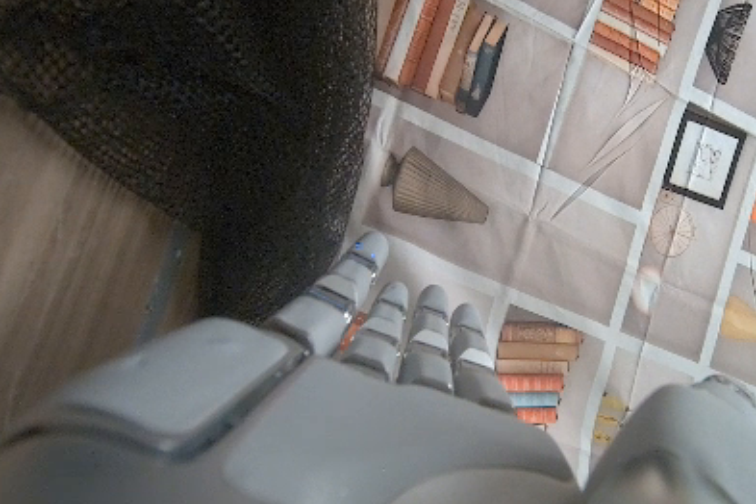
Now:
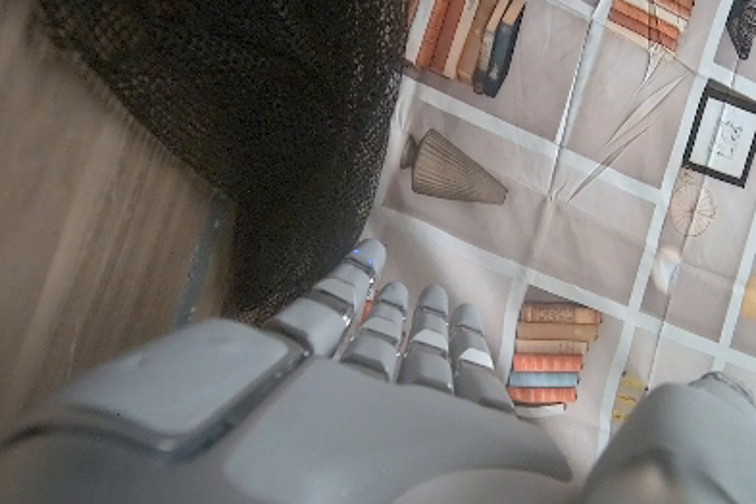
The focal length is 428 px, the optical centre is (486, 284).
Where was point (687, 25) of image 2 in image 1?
[668, 50]
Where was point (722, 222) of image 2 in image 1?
[701, 243]
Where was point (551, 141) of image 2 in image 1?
[532, 161]
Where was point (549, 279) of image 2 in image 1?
[529, 299]
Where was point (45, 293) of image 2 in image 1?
out of view
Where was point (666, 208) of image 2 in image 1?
[647, 229]
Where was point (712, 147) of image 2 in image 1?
[692, 169]
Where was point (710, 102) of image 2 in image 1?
[690, 125]
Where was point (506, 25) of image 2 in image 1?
[489, 46]
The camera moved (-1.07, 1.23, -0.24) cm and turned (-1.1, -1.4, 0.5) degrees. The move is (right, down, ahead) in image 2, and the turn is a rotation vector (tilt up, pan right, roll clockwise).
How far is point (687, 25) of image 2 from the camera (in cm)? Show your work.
Same point in image 1: (668, 50)
Lens distortion: small, but non-square pixels can throw off triangulation
Depth ≈ 56.6 cm
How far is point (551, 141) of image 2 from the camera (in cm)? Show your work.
Same point in image 1: (532, 161)
Lens distortion: small, but non-square pixels can throw off triangulation
Depth ≈ 54.6 cm
